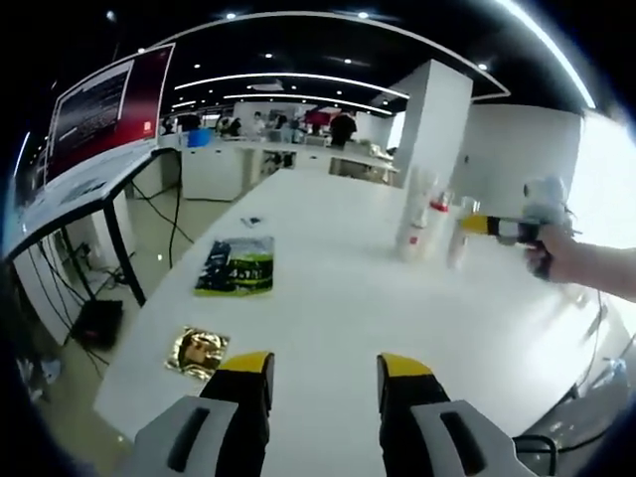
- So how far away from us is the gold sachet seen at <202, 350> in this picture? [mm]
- 185 mm.
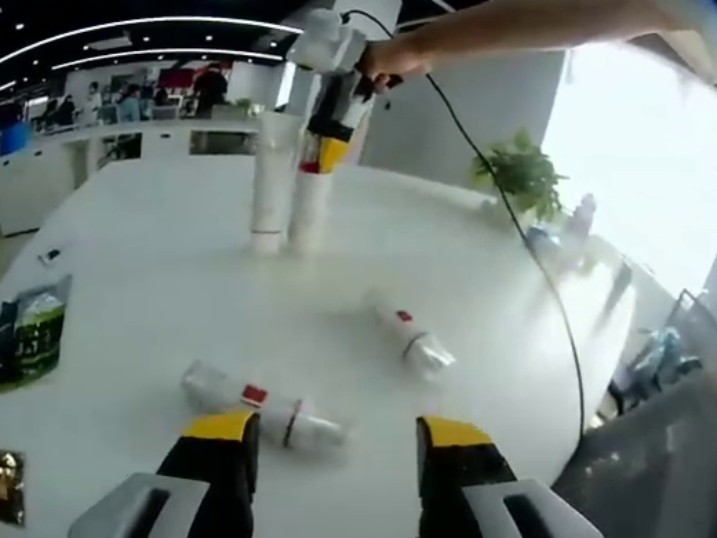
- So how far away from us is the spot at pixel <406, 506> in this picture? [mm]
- 145 mm.
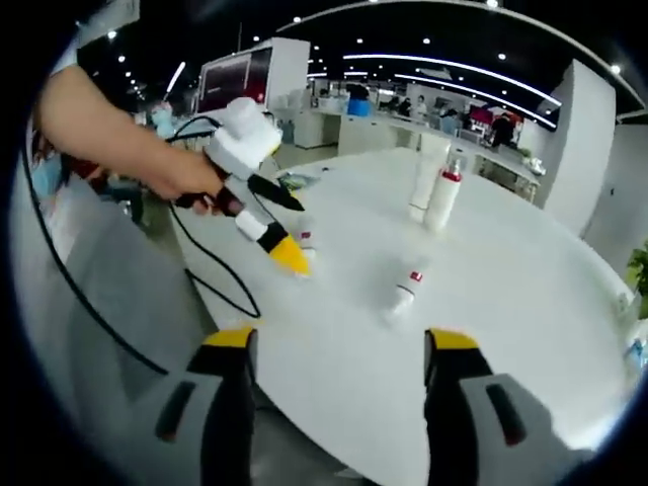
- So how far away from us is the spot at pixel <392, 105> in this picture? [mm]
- 4591 mm.
